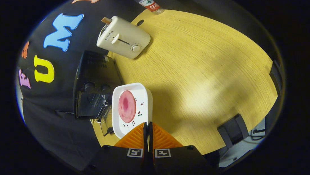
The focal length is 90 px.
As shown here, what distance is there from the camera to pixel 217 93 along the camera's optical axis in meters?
0.15

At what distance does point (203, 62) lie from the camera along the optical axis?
169 millimetres

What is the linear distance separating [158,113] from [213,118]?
0.464 feet

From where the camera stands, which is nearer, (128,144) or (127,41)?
(128,144)

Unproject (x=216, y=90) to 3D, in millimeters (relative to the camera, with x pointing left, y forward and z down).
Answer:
(-122, 149, 7)

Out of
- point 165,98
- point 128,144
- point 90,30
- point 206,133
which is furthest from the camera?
point 90,30

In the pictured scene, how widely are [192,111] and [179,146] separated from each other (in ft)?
0.37

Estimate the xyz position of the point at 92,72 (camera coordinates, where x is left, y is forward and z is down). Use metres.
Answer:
(0.207, 0.246, -0.058)

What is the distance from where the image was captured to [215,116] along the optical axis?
14.2cm

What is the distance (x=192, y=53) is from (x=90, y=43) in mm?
635

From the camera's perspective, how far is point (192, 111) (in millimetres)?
177

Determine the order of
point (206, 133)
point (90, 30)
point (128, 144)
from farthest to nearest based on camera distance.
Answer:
point (90, 30)
point (206, 133)
point (128, 144)

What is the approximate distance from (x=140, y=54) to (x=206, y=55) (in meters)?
0.23

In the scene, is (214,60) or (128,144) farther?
(214,60)

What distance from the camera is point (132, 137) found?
95 mm

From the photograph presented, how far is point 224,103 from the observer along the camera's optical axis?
134mm

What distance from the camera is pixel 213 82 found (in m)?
0.15

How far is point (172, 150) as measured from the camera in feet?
0.21

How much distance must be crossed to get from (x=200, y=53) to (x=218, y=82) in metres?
0.09

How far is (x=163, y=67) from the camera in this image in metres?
0.24

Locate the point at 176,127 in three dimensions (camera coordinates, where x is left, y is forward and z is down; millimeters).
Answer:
(-51, 192, 109)

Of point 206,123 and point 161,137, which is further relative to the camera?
point 206,123

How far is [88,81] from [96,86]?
0.03 metres
